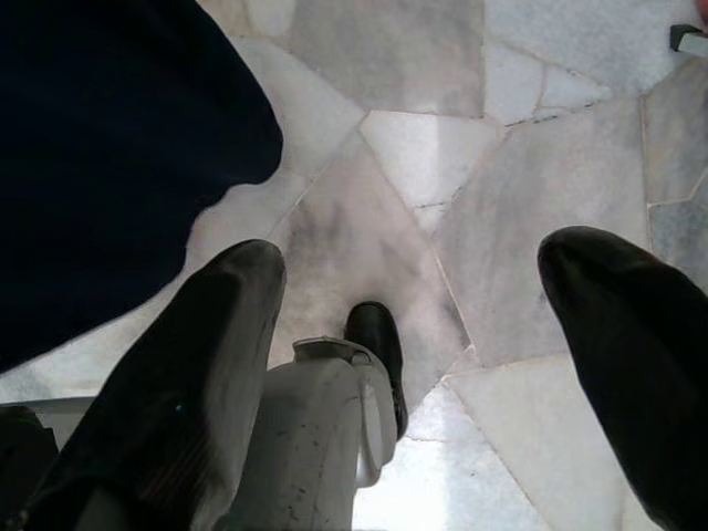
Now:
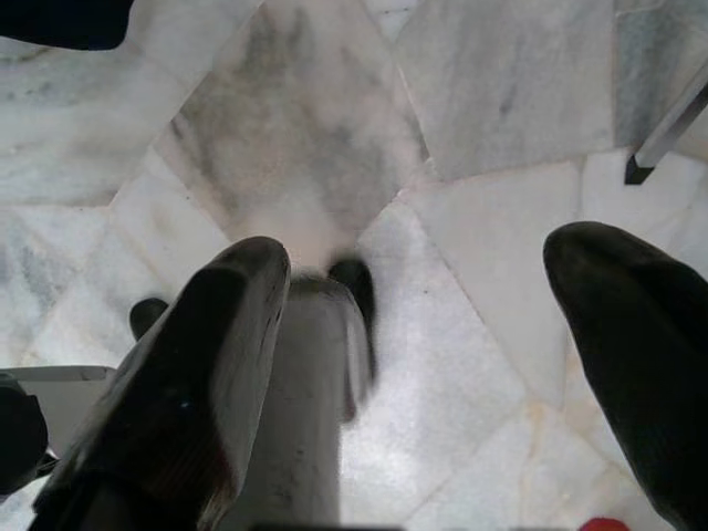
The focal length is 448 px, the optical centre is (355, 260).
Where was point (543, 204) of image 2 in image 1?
hidden
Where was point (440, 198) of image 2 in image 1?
[483, 384]
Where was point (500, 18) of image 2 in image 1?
[534, 210]
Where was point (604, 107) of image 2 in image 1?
hidden
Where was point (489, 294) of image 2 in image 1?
[536, 477]
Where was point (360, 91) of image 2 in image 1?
[399, 282]
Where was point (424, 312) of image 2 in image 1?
[471, 494]
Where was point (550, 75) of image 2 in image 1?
hidden
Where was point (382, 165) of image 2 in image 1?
[424, 352]
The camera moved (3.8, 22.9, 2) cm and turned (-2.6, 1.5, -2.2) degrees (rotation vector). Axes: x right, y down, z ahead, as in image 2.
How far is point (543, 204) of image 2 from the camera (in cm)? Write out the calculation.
In image 1: hidden, so can't triangulate
Depth by eye ≈ 58.9 cm
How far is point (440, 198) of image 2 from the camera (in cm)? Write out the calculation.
In image 1: (483, 384)
Lens distortion: small
Without the rotation = (483, 384) rotated by (2.6, -1.5, 2.2) degrees = (465, 366)
Shift in y = 366 − 198 = 168 px
Pixels from centre = 366 − 260 = 106 px
Depth = (focal length × move down − pixels from centre × move ahead) ÷ shift = (448 × 22.9 − 106 × 2) ÷ 168 = (10259.2 − 212) ÷ 168 = 10047.2 ÷ 168 = 59.8 cm
